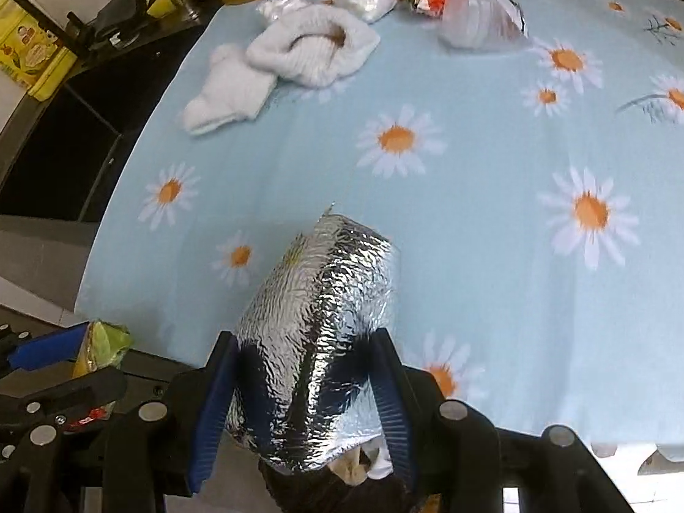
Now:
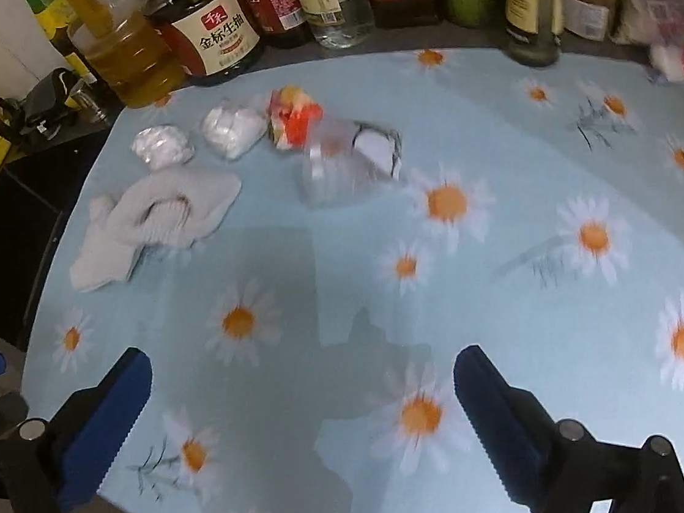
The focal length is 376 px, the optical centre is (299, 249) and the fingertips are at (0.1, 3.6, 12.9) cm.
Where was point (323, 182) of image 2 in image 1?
[472, 25]
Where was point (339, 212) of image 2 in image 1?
[480, 58]
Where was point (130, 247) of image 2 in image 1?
[269, 76]
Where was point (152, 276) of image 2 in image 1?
[282, 115]
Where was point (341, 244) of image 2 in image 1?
[487, 80]
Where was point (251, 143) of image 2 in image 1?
[384, 11]
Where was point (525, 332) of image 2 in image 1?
[651, 151]
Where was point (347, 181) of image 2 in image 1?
[488, 31]
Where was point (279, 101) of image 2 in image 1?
out of view
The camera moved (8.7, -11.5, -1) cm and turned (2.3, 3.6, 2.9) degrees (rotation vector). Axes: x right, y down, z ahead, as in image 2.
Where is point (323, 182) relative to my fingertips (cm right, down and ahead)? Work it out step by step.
Match in image 1: (472, 25)
Lens distortion: too large to triangulate
Depth ≈ 23.9 cm
Right of the camera = (x − centre x) × depth ÷ focal length = (323 − 299) × 23.9 ÷ 376 = 1.5 cm
Down from the camera = (y − centre y) × depth ÷ focal length = (182 − 249) × 23.9 ÷ 376 = -4.3 cm
From the fingertips = (right, down, depth) − fingertips = (1.5, -4.3, 23.9) − (0.1, 3.6, 12.9) = (1.4, -7.9, 11.0) cm
Between the fingers? no
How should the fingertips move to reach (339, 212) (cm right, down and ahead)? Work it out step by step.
Match in image 1: (480, 58)
Lens distortion: too large to triangulate
Depth ≈ 25.9 cm
Right of the camera = (x − centre x) × depth ÷ focal length = (339 − 299) × 25.9 ÷ 376 = 2.8 cm
Down from the camera = (y − centre y) × depth ÷ focal length = (212 − 249) × 25.9 ÷ 376 = -2.5 cm
From the fingertips = (right, down, depth) − fingertips = (2.8, -2.5, 25.9) − (0.1, 3.6, 12.9) = (2.7, -6.1, 13.0) cm
Between the fingers? no
